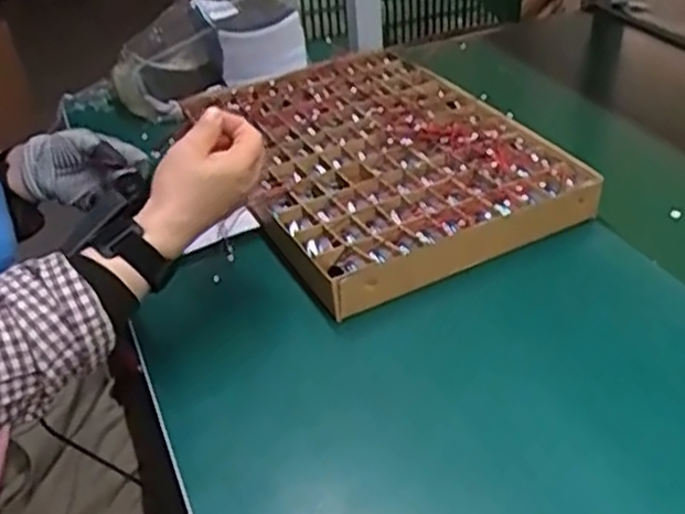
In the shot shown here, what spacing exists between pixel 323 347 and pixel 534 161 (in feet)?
0.981

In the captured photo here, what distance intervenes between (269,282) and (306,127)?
0.254 m

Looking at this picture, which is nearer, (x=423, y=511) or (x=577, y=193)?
(x=423, y=511)

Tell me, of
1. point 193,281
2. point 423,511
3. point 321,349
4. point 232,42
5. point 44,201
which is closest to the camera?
point 423,511

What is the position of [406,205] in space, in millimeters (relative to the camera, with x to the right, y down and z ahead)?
(61, -49, 720)

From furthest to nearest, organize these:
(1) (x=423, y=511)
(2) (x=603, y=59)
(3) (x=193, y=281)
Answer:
1. (2) (x=603, y=59)
2. (3) (x=193, y=281)
3. (1) (x=423, y=511)

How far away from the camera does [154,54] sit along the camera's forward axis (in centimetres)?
103.6

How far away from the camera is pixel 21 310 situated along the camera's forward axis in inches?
20.66

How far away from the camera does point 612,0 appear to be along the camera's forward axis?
125.1cm

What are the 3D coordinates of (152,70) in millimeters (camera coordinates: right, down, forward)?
(-258, -255, 1043)

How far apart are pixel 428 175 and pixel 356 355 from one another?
22.6cm

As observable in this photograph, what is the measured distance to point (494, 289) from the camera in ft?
2.142

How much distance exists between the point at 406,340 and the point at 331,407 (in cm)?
9.1

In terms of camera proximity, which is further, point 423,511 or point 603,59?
point 603,59

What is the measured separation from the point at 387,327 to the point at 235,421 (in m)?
0.154

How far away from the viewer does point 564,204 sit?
0.706 m

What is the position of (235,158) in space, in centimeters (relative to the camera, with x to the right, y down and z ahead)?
(-8.7, -8.1, 62.3)

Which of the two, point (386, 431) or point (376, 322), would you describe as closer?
point (386, 431)

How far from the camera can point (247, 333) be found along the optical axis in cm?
63.8

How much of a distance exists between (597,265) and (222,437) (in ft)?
1.169

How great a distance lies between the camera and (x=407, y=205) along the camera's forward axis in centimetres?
72.0

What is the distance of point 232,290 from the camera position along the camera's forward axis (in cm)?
69.3

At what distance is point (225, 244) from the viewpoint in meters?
0.737
